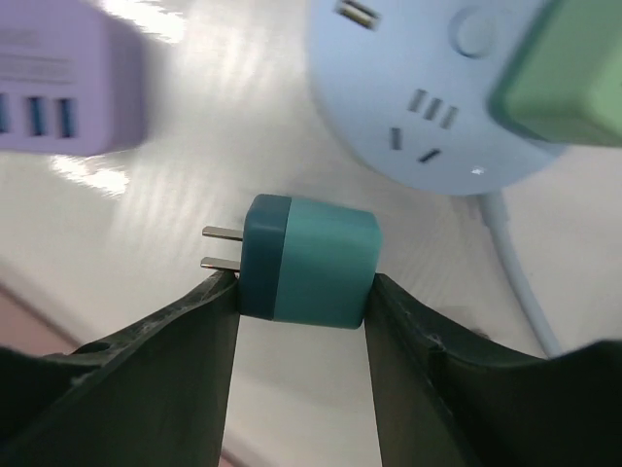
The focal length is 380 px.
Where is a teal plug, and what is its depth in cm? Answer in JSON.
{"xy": [309, 252], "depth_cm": 12.3}
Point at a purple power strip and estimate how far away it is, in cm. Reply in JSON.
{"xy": [72, 70], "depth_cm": 12.1}
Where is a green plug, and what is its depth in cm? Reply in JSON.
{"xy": [558, 94], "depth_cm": 9.7}
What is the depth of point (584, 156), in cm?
16.6
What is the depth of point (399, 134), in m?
0.132
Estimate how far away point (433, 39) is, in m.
0.123
